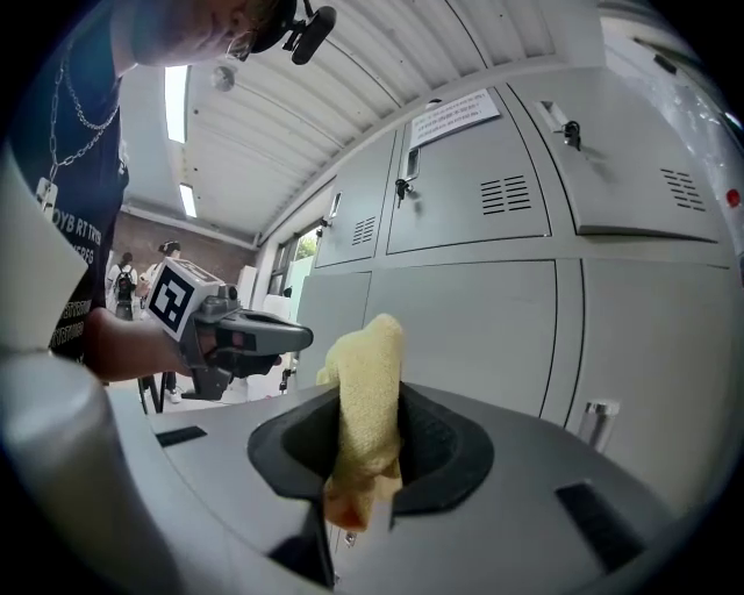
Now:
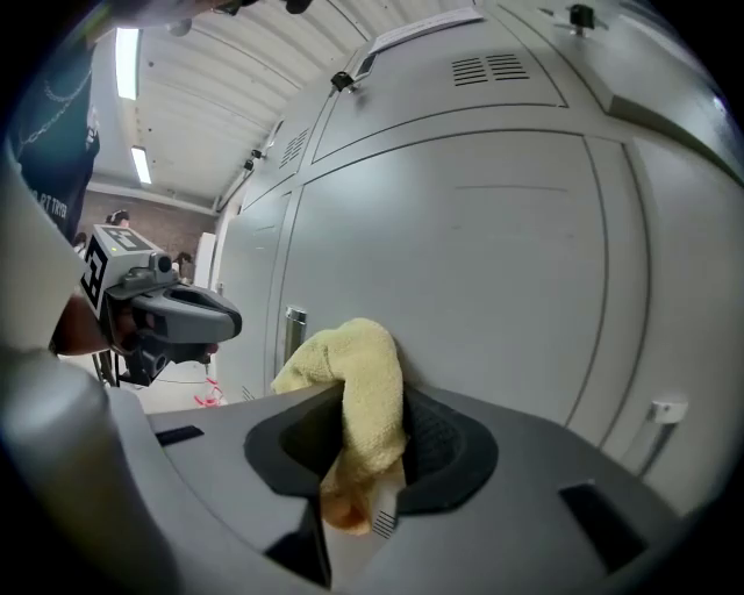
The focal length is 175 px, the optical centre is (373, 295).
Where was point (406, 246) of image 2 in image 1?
[455, 325]
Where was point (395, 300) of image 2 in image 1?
[450, 351]
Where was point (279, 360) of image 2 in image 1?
hidden
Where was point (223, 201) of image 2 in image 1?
[263, 238]
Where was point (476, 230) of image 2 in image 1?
[487, 320]
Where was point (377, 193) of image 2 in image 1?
[437, 292]
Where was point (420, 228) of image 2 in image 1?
[461, 316]
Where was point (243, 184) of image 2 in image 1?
[283, 225]
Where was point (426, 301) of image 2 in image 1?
[464, 352]
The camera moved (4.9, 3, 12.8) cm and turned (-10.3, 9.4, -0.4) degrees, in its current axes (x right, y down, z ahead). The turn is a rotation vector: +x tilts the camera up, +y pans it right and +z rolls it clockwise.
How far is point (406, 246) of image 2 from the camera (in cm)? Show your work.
In image 1: (455, 325)
Lens distortion: small
With the camera's turn undone = (455, 325) rotated by (10.3, -9.4, 0.4) degrees = (421, 293)
Parallax in y = 293 - 246 = 47 px
Pixels from centre = 293 - 295 = -2 px
Depth = (focal length * move down - pixels from centre * move ahead) / parallax = (175 * 3 - (-2) * 12.8) / 47 = (525 - (-25.6)) / 47 = 550.6 / 47 = 11.7 cm
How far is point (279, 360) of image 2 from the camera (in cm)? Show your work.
In image 1: hidden, so can't triangulate
Estimated depth: about 18.6 cm
